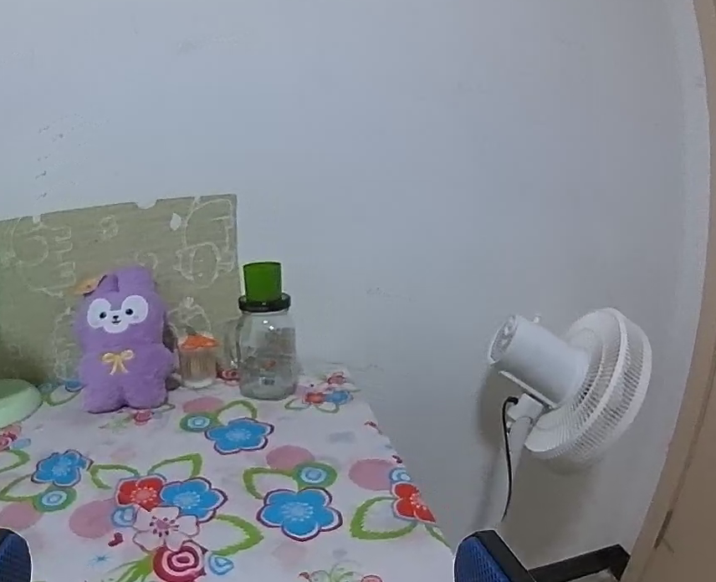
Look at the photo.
In this photo, of the surface at (85, 176) and the surface at (634, 512), the one closer to the camera is the surface at (85, 176).
From the lens, the surface at (473, 566) is about 10 cm away.
In camera coordinates, the surface at (155, 206) has a depth of 75 cm.
The distance from the camera to the surface at (147, 565) is 36 cm.
The distance separating the surface at (69, 432) and the surface at (147, 565) is roughly 30 cm.
In this image, the depth of the surface at (69, 432) is roughly 58 cm.
From the lens, the surface at (89, 117) is about 69 cm away.
